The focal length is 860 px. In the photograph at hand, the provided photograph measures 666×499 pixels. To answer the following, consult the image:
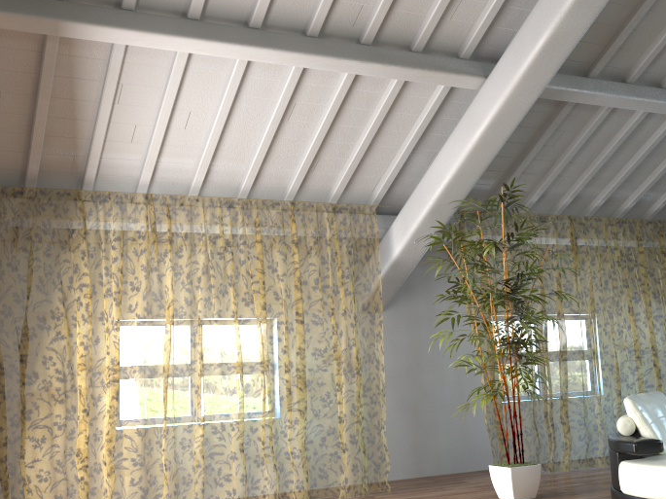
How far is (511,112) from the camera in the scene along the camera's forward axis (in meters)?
6.51

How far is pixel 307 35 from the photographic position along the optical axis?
6135 millimetres

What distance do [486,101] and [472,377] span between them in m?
3.54

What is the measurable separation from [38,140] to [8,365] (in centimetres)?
890

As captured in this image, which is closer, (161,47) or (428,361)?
(161,47)

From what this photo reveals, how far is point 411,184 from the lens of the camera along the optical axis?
8.01m

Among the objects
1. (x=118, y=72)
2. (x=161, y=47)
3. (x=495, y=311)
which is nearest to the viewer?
(x=161, y=47)

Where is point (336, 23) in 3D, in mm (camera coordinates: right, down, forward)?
(29, -1624, 6181)

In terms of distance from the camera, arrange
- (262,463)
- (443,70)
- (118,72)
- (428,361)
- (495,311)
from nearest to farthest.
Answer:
(118,72), (443,70), (495,311), (428,361), (262,463)

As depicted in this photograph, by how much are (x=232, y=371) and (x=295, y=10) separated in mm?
8000

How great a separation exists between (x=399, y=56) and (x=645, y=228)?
28.0ft

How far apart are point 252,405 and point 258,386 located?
29cm

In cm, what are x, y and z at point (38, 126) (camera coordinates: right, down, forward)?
(-211, -88, 633)

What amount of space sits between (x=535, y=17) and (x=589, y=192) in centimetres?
322

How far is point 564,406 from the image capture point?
15.8m

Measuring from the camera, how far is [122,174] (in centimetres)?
705

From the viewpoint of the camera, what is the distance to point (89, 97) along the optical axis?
6290 mm

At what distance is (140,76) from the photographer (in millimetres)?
6217

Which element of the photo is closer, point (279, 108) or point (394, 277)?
point (279, 108)

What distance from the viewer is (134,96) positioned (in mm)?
6373

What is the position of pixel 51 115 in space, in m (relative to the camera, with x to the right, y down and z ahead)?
(-2.03, -0.97, 6.35)

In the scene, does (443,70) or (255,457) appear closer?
(443,70)

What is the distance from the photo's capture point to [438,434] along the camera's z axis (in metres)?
8.80
